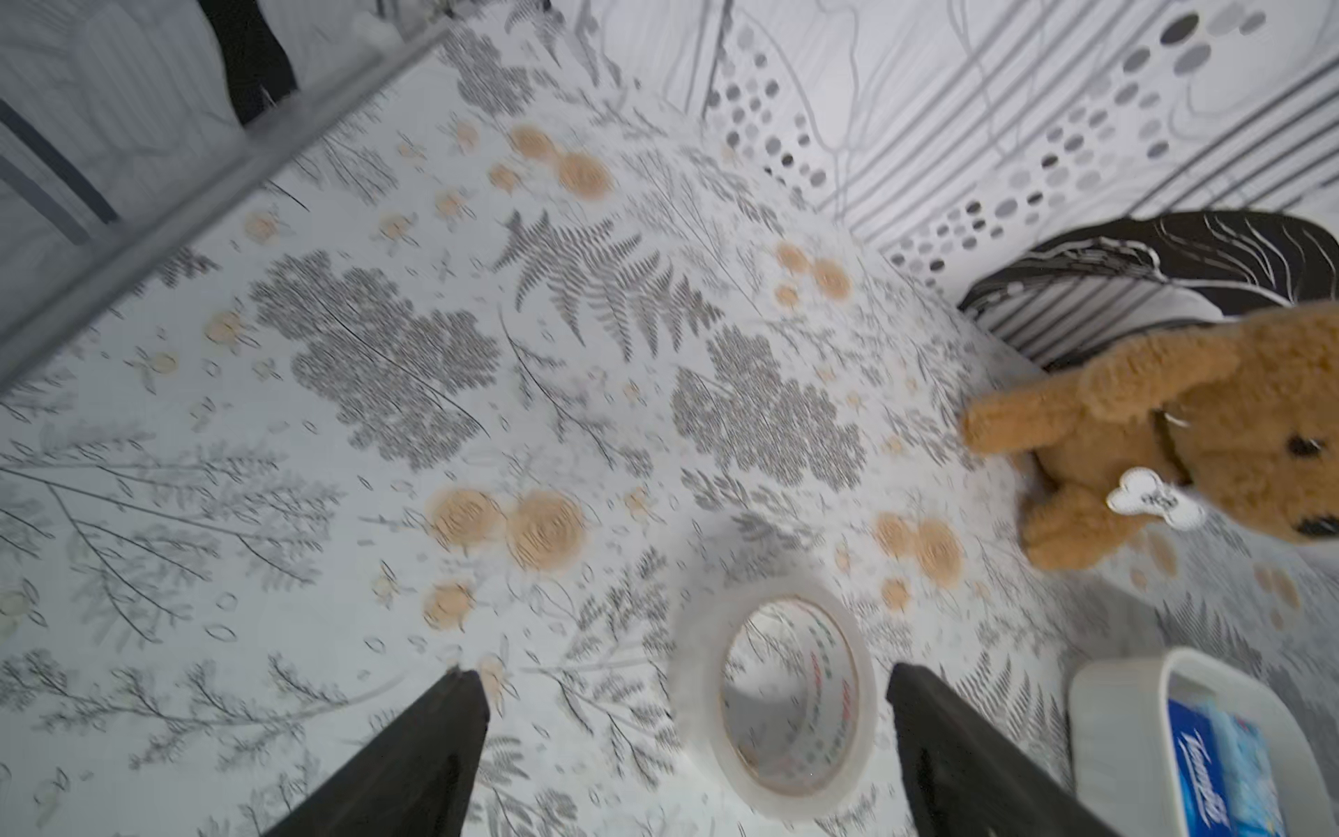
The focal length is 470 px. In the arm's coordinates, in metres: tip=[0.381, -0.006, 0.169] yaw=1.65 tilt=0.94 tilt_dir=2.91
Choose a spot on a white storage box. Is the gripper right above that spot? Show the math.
White storage box: at (1127, 786)
Going straight down, the gripper lands at: (552, 659)
Offset right in the image ~ 0.346 m
Offset up in the image ~ -0.070 m
Image right, in the arm's axes = (cos(yaw), sin(yaw)) = (cos(1.65), sin(1.65)) = (-0.079, 0.997)
Image up, in the arm's axes = (-sin(yaw), cos(yaw)) = (-0.997, -0.079)
Move = offset right * image right + offset up * image up = 0.346 * (-0.079, 0.997) + (-0.070) * (-0.997, -0.079) = (0.042, 0.350) m
Target = tip + move = (0.381, -0.006) + (0.042, 0.350) = (0.423, 0.344) m
Length of the move = sqrt(0.042**2 + 0.350**2) = 0.353 m
Lined up (within 0.02 m)? 0.353 >= 0.02, so no
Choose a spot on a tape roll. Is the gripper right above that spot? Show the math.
Tape roll: at (774, 692)
Going straight down, the gripper lands at: (552, 659)
Offset right in the image ~ 0.126 m
Offset up in the image ~ -0.018 m
Image right, in the arm's axes = (cos(yaw), sin(yaw)) = (cos(1.65), sin(1.65)) = (-0.079, 0.997)
Image up, in the arm's axes = (-sin(yaw), cos(yaw)) = (-0.997, -0.079)
Move = offset right * image right + offset up * image up = 0.126 * (-0.079, 0.997) + (-0.018) * (-0.997, -0.079) = (0.008, 0.127) m
Target = tip + move = (0.381, -0.006) + (0.008, 0.127) = (0.389, 0.121) m
Length of the move = sqrt(0.008**2 + 0.127**2) = 0.127 m
Lined up (within 0.02 m)? 0.127 >= 0.02, so no
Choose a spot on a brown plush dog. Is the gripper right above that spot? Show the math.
Brown plush dog: at (1206, 405)
Going straight down, the gripper lands at: (552, 659)
Offset right in the image ~ 0.344 m
Offset up in the image ~ 0.126 m
Image right, in the arm's axes = (cos(yaw), sin(yaw)) = (cos(1.65), sin(1.65)) = (-0.079, 0.997)
Image up, in the arm's axes = (-sin(yaw), cos(yaw)) = (-0.997, -0.079)
Move = offset right * image right + offset up * image up = 0.344 * (-0.079, 0.997) + 0.126 * (-0.997, -0.079) = (-0.153, 0.333) m
Target = tip + move = (0.381, -0.006) + (-0.153, 0.333) = (0.228, 0.327) m
Length of the move = sqrt((-0.153)**2 + 0.333**2) = 0.366 m
Lined up (within 0.02 m)? 0.366 >= 0.02, so no
